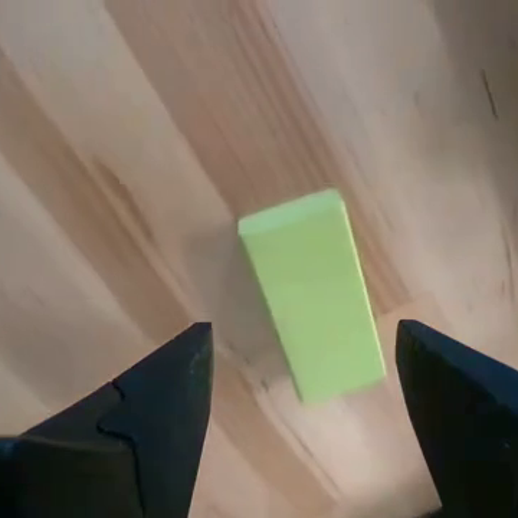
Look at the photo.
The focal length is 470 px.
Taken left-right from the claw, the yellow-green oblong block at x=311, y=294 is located 3 millimeters right.
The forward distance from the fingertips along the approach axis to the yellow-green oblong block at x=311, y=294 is 29 millimeters.
